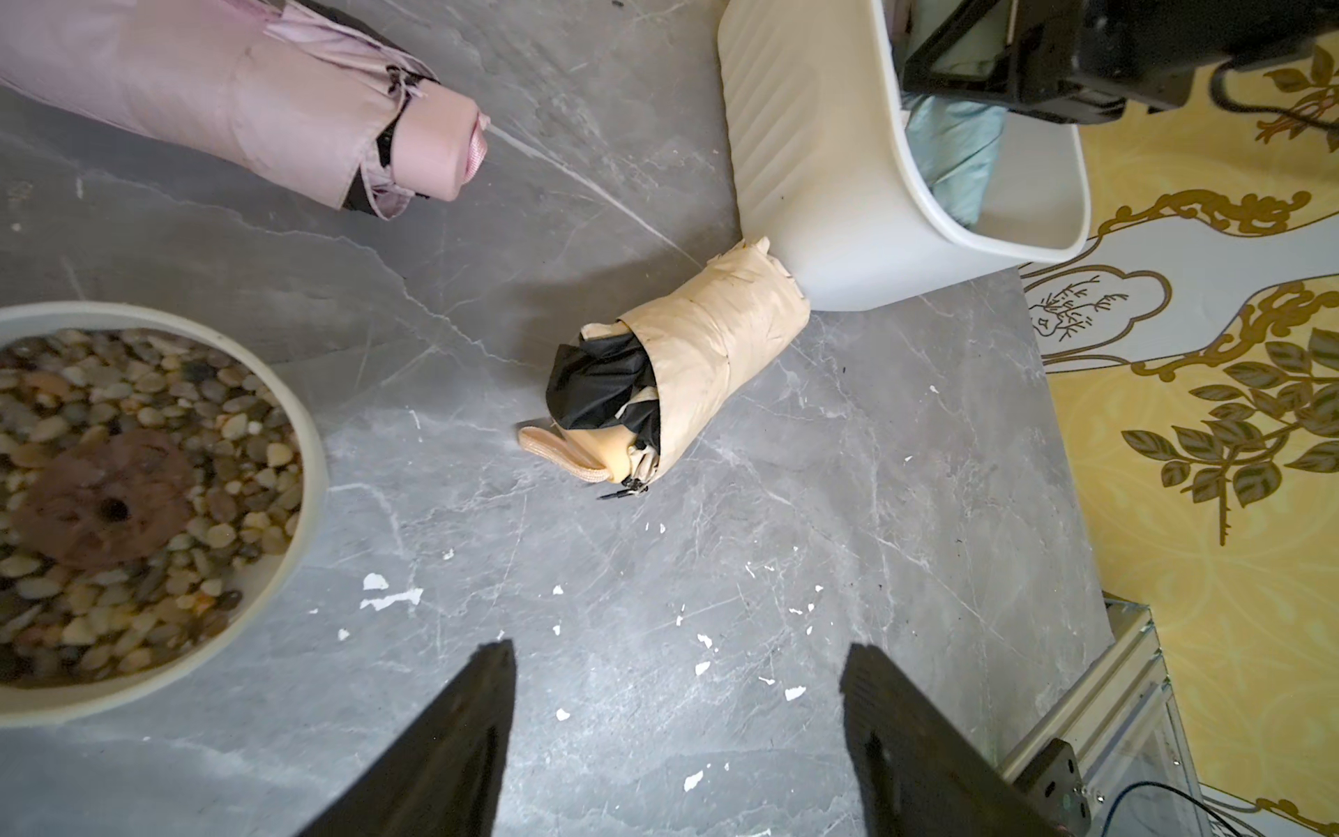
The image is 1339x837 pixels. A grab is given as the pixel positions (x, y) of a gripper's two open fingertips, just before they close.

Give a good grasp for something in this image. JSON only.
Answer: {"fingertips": [[628, 286], [726, 425]]}

